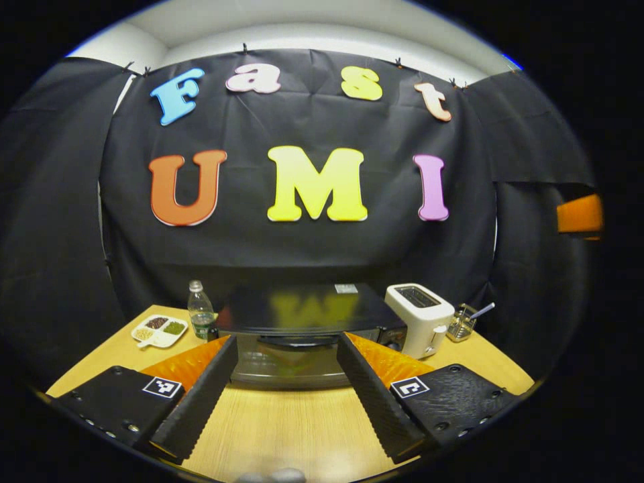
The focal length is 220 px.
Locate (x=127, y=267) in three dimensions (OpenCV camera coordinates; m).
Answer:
(-0.747, 0.113, 0.567)

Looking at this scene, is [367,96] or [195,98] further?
[367,96]

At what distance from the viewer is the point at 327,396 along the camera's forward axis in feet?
1.060

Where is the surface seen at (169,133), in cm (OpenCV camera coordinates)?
(-57.2, -49.4, 57.3)

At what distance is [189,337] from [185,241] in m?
0.366

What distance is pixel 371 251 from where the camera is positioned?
73.2cm

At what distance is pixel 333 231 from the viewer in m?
0.713

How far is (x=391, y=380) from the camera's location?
0.080 m

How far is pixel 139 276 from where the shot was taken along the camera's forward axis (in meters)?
0.591

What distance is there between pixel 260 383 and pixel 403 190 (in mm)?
787

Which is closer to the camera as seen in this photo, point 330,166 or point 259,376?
point 259,376

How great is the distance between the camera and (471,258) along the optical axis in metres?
0.816

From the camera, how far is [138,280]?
59.0 centimetres

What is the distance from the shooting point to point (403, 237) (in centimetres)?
74.6

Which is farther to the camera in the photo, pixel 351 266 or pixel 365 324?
pixel 351 266

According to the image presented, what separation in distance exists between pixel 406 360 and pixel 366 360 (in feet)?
0.079

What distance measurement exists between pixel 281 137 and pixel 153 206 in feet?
1.797

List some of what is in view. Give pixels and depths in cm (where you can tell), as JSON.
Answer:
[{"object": "electric oven", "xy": [300, 335], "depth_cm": 28.6}, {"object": "bottle", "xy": [200, 318], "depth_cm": 40.7}, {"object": "table", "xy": [280, 429]}]
